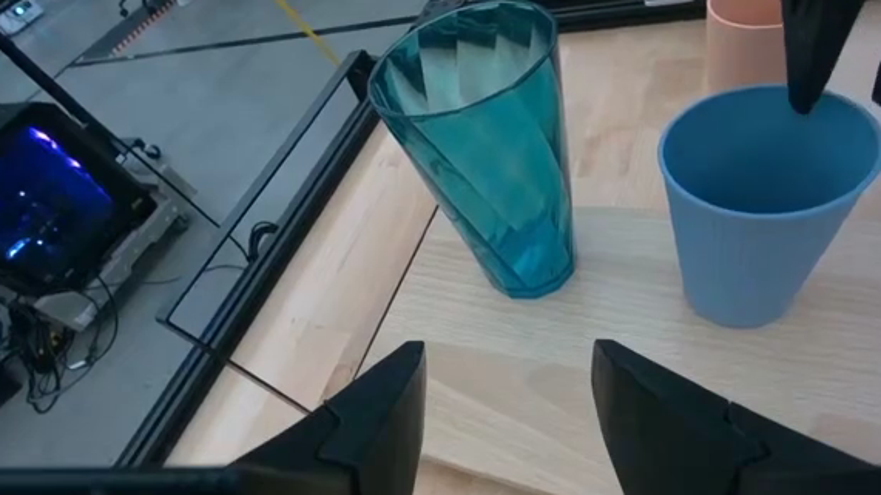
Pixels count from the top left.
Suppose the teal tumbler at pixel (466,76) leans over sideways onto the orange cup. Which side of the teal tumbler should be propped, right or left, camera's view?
right
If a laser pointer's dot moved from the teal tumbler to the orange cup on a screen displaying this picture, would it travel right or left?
right
